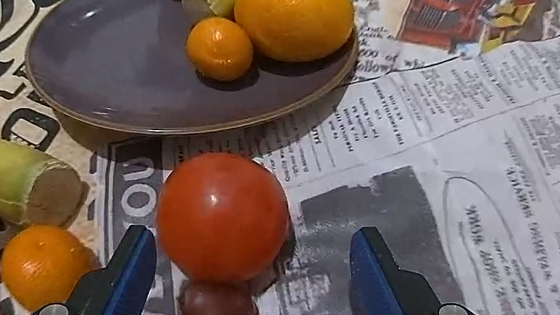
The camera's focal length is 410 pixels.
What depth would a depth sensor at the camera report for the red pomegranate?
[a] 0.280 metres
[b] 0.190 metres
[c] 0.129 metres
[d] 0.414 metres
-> c
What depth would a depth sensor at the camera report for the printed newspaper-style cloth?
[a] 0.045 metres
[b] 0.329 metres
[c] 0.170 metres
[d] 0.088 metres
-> c
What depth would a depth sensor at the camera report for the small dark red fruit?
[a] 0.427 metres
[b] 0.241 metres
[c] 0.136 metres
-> c
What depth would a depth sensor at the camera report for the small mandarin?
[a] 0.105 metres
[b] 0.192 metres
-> b
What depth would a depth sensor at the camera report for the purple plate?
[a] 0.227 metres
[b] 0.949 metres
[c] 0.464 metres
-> a
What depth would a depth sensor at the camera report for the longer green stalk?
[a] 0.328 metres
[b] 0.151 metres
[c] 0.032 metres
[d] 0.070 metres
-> b
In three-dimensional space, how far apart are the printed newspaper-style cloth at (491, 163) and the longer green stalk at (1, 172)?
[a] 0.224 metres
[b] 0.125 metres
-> a
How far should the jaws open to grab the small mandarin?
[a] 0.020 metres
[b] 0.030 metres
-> b
